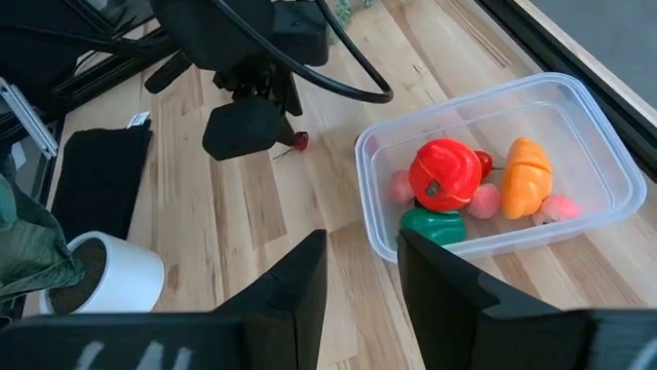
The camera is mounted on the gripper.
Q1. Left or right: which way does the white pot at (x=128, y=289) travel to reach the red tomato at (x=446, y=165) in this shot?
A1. Right.

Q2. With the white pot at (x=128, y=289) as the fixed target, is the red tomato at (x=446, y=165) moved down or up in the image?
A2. Down.

